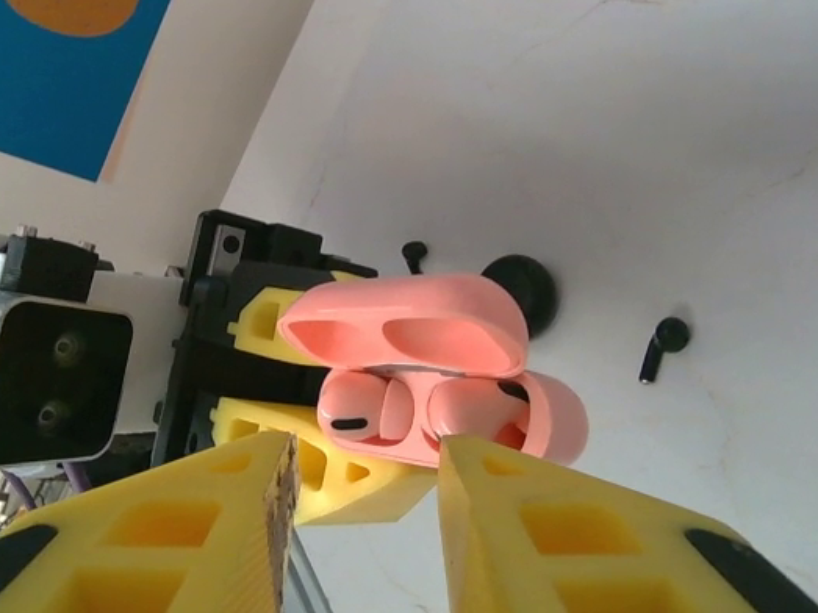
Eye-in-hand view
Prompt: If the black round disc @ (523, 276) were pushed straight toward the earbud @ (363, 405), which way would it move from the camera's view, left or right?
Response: Left.

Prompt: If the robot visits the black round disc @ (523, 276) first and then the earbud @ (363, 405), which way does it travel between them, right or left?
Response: Left.

